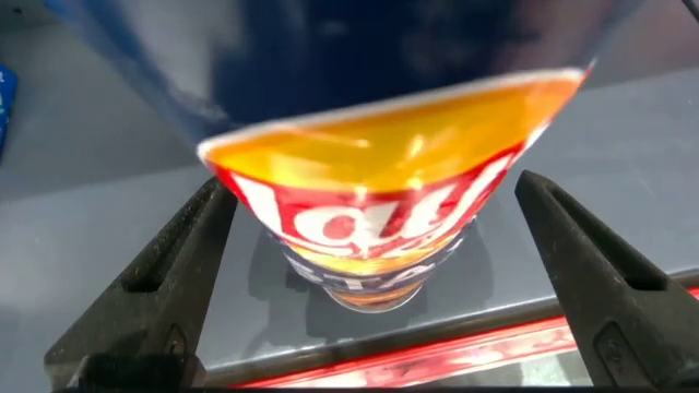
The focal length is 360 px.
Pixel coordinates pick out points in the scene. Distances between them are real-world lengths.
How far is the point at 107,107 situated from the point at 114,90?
15 mm

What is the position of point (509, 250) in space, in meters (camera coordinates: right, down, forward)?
(0.097, 0.029, 0.216)

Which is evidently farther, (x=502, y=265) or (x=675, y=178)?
(x=675, y=178)

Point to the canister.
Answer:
(371,218)

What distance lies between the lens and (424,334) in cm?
19.7

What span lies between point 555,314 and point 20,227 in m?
0.328

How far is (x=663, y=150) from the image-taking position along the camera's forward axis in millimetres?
253

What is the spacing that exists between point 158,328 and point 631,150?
0.308 meters

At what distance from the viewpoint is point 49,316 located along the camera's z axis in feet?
0.665

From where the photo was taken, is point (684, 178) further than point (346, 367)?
Yes

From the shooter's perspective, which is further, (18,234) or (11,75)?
(11,75)

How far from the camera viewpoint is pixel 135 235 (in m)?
0.219

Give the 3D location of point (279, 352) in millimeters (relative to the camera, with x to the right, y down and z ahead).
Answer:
(-39, 82, 194)

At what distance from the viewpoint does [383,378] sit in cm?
18.7

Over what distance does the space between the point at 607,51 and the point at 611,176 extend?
4.42 inches

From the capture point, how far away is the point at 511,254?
21.5cm

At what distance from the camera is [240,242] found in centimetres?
21.6

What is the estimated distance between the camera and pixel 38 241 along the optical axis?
8.60 inches
